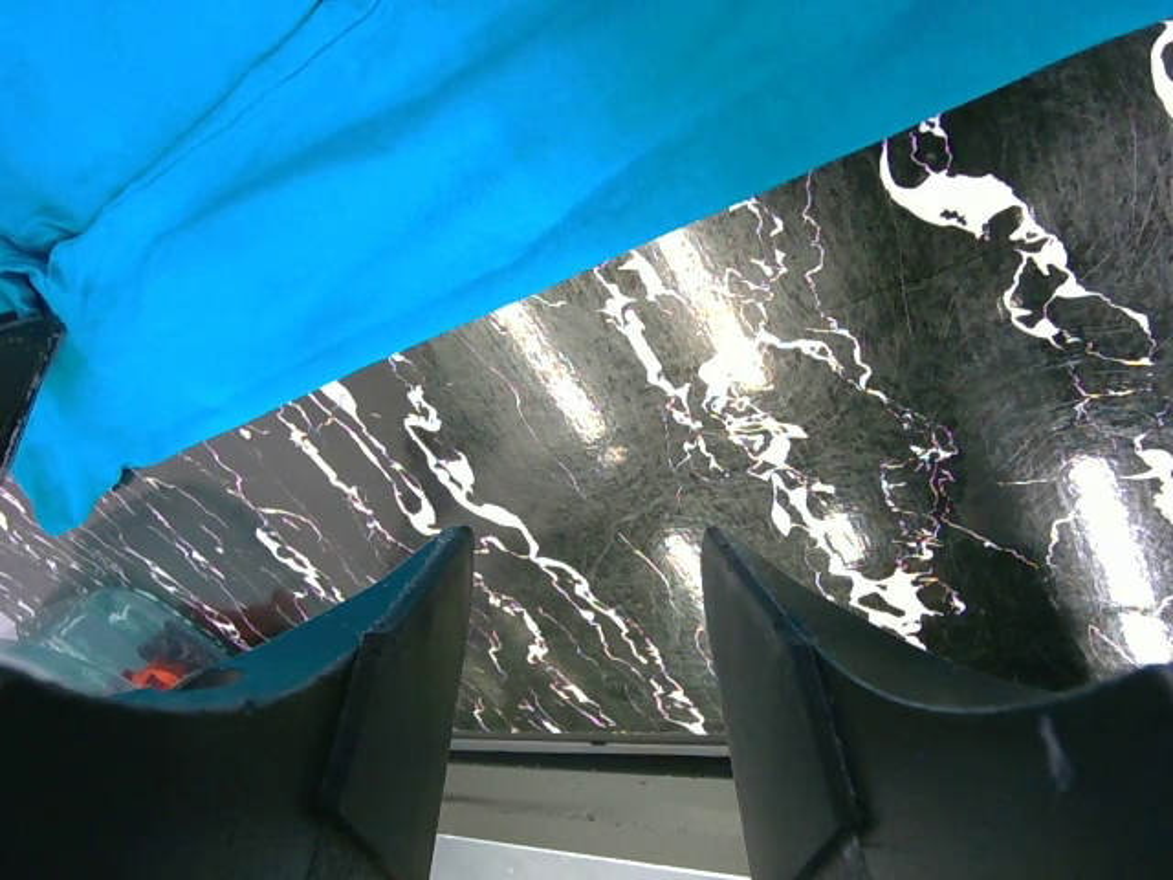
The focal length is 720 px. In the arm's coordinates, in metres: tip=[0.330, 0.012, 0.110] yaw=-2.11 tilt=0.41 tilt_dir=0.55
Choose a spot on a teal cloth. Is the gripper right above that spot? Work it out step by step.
Teal cloth: at (259, 197)
Where the gripper would land: (706, 314)
Error right in the picture ≈ -0.156 m
Error up in the picture ≈ 0.022 m
Picture right, in the arm's axes = (cos(yaw), sin(yaw)) = (cos(-2.11), sin(-2.11)) = (-0.513, -0.858)
Picture up, in the arm's axes = (-sin(yaw), cos(yaw)) = (0.858, -0.513)
Move = error right · picture right + error up · picture up = -0.156 · (-0.513, -0.858) + 0.022 · (0.858, -0.513) = (0.099, 0.123) m
Target = tip + move = (0.330, 0.012) + (0.099, 0.123) = (0.429, 0.135) m
Length of the move = √(0.099² + 0.123²) = 0.158 m
Lined up (within 0.02 m)? 0.158 ≥ 0.02, so no
